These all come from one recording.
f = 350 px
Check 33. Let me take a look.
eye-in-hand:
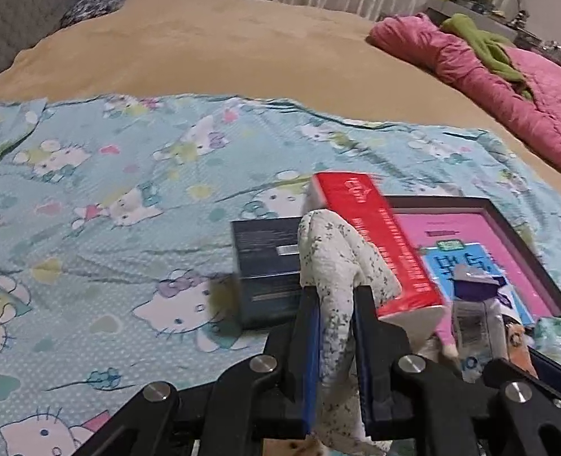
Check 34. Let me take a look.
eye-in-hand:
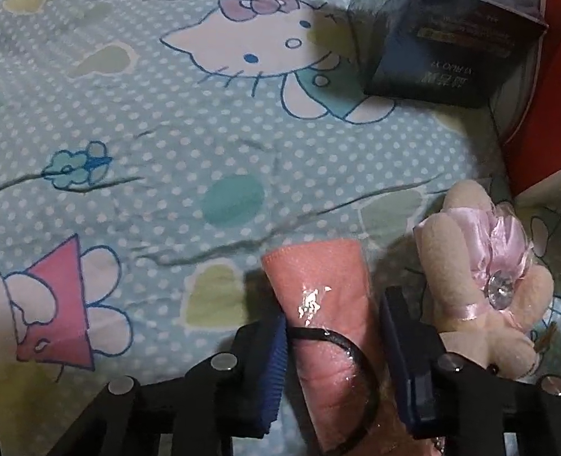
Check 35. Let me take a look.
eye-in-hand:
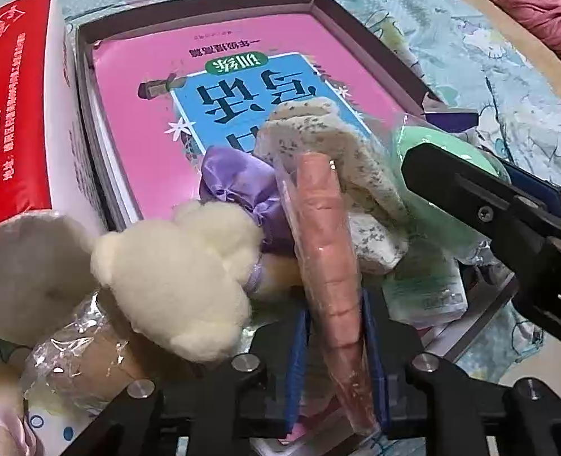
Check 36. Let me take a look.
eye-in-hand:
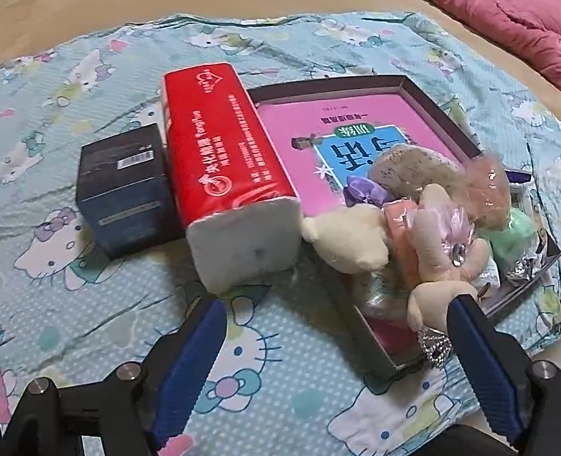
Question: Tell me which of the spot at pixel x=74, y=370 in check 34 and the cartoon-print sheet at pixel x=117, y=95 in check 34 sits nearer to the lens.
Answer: Looks like the spot at pixel x=74, y=370 in check 34.

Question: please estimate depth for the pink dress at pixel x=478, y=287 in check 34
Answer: Around 10.5 centimetres.

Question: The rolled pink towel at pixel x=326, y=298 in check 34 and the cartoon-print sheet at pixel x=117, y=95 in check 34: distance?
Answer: 11.5 centimetres or so.

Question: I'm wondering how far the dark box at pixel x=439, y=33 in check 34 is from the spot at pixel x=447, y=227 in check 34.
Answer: Estimated: 8.4 centimetres.

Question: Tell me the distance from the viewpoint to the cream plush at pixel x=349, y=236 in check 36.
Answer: About 21.7 centimetres.

